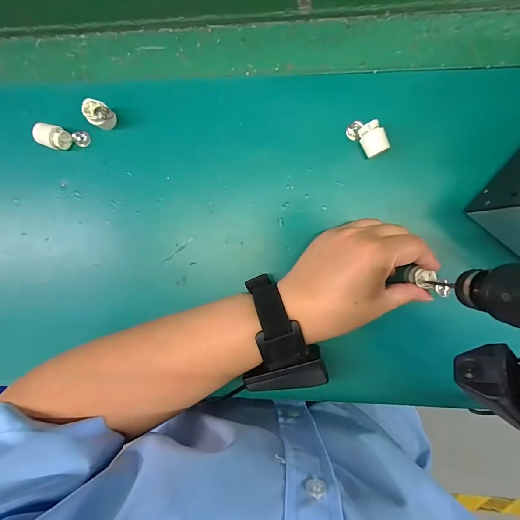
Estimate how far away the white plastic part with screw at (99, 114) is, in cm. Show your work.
Opposite edges: (81, 106), (117, 123)
Physical size: about 3.7 cm
Size in pixels = sqrt((117 - 81)^2 + (123 - 106)^2) = 40 px
Focal length: about 330 px
Depth = focal length * physical size / size in pixels = 330 * 3.7 / 40 = 30.5 cm
